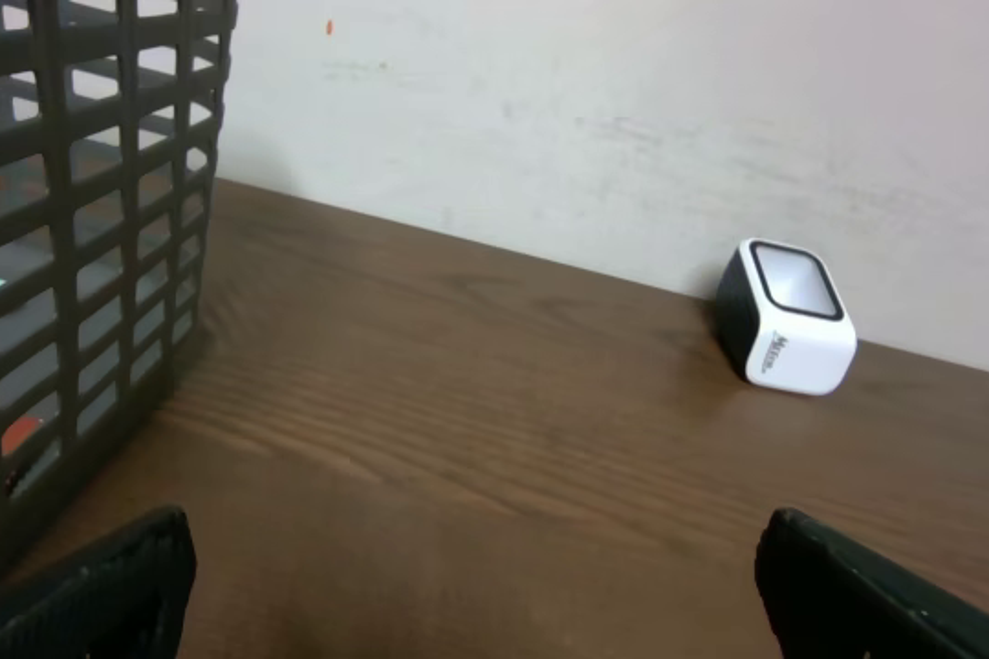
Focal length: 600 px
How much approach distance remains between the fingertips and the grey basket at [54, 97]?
4.1 inches
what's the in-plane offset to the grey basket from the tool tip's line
4.5 inches left and 2.3 inches up
